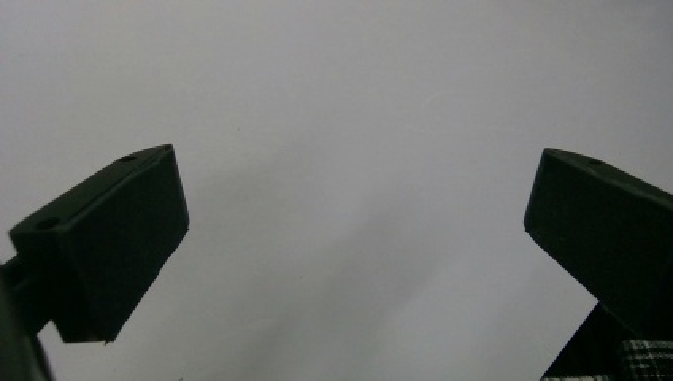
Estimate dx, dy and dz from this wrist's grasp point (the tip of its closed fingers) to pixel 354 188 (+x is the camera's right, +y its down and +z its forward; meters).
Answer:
(0.006, 0.003, 0.089)

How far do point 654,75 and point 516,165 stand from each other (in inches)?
6.66

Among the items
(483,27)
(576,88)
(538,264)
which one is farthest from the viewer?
(483,27)

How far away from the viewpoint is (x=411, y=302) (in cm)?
16.4

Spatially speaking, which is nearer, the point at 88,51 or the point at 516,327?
the point at 516,327

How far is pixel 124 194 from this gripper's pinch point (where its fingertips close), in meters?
0.062

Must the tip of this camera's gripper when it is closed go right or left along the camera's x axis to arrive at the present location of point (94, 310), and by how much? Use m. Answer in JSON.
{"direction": "left", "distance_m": 0.046}

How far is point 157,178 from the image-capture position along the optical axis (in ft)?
0.253

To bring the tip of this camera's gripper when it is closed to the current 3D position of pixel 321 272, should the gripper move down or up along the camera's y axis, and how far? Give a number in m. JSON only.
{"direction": "down", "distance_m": 0.045}

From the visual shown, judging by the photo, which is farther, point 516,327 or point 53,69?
point 53,69

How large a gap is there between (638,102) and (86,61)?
39.9 cm

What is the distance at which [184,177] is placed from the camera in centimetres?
19.4

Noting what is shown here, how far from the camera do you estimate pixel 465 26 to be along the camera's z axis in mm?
289

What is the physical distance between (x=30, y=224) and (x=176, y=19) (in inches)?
10.63

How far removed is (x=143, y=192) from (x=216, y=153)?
137 millimetres

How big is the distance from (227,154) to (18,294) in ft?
0.514

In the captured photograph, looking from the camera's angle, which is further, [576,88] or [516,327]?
[576,88]

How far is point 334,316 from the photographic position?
0.158 m

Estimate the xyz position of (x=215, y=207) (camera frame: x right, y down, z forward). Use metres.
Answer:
(-0.065, 0.009, 0.185)

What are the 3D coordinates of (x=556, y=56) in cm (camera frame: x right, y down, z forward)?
(17.7, -10.8, 27.5)

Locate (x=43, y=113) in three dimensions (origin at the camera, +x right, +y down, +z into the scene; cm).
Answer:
(-18.2, -4.8, 21.2)

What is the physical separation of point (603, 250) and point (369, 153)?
0.495ft

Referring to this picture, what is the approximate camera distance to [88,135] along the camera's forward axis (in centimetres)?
20.5

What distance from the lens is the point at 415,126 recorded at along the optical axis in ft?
0.737

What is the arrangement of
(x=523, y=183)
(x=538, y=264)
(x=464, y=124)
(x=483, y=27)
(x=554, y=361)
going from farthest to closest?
(x=483, y=27) > (x=464, y=124) > (x=523, y=183) > (x=538, y=264) > (x=554, y=361)

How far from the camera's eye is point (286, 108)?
0.226m

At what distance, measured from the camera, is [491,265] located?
17.6cm
